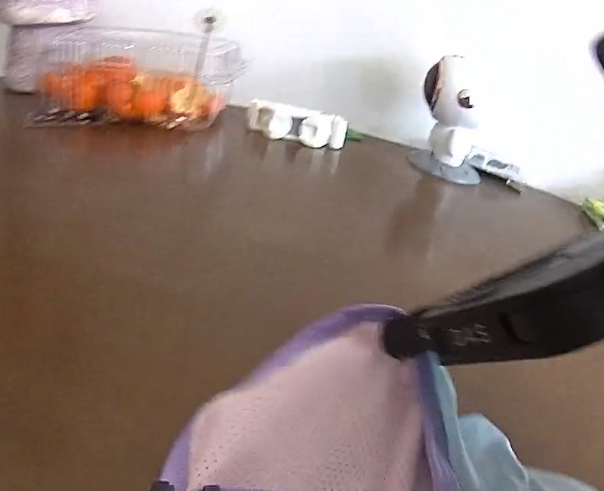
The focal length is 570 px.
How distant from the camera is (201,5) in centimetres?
67.7

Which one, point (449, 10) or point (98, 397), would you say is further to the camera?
point (449, 10)

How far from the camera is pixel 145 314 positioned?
276 mm

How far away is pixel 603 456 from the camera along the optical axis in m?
0.254

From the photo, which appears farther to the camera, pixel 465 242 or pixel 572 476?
pixel 465 242

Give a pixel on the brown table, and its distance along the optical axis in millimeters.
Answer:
(38, 315), 257 millimeters

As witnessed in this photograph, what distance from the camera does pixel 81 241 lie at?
330mm

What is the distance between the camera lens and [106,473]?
18.3cm

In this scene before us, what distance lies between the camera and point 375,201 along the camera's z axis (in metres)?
0.490

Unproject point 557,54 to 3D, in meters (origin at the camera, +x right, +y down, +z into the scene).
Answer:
(0.320, -0.244, 0.627)

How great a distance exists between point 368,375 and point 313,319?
103 millimetres

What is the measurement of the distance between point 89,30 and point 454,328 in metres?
0.592

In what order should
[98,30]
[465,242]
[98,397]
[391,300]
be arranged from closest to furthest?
[98,397] → [391,300] → [465,242] → [98,30]

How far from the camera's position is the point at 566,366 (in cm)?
32.3

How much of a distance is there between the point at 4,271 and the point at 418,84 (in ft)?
1.773

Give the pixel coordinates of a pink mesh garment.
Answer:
(312, 429)

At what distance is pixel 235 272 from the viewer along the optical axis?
33.2 centimetres

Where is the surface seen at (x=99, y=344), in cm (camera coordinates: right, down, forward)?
(-9.3, 4.5, 24.8)

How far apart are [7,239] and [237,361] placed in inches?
6.75
